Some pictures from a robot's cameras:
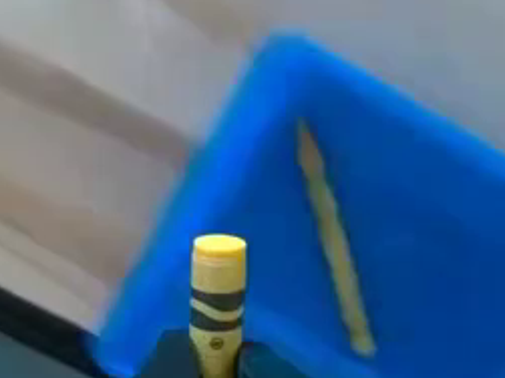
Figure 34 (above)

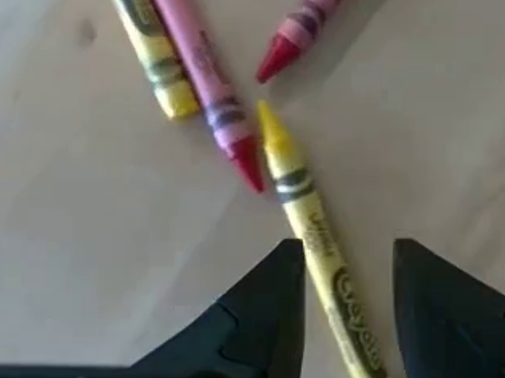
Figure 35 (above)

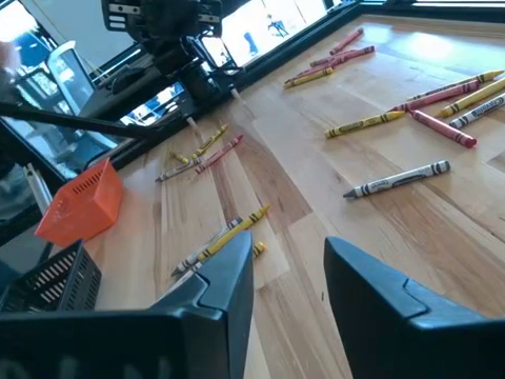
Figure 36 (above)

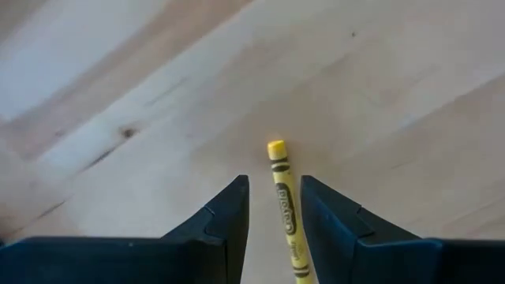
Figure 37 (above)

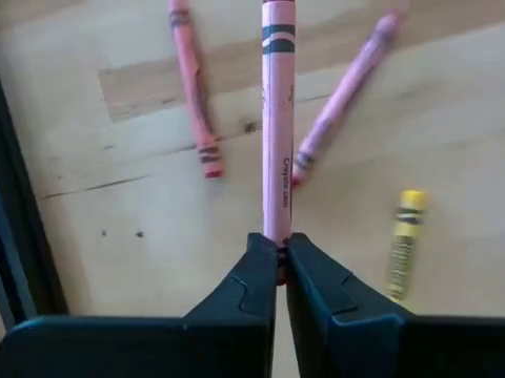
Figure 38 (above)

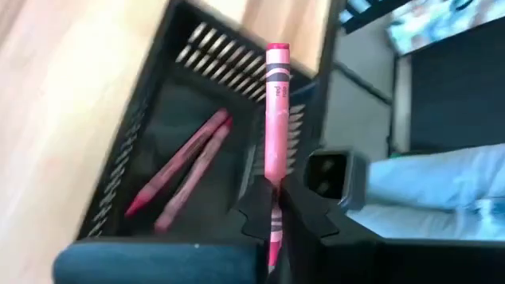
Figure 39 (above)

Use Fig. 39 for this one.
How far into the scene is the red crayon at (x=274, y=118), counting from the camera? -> Somewhere near 9.7cm.
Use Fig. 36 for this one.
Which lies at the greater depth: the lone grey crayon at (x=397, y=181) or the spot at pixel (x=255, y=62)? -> The spot at pixel (x=255, y=62) is deeper.
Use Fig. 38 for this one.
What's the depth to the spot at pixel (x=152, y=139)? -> Maybe 16.2cm.
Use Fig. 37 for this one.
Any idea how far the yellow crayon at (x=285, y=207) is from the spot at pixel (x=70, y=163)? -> About 12.3cm, straight-line.
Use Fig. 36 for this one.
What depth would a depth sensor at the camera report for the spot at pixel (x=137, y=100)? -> Somewhere near 108.9cm.
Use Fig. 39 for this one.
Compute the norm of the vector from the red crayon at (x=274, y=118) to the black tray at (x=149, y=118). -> 10.6cm
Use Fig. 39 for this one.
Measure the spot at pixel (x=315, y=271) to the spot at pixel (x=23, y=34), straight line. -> 18.8cm
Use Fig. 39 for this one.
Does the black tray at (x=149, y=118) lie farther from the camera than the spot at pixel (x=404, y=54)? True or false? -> false
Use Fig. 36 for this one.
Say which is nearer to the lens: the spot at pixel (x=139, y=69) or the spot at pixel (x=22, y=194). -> The spot at pixel (x=22, y=194) is nearer.
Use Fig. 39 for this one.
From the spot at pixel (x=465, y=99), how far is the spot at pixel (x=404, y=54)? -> I'd say 58.9cm.
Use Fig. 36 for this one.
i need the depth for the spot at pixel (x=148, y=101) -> 109.1cm or so.
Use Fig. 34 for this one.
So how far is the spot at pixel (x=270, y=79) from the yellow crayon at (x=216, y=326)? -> Approximately 13.0cm.
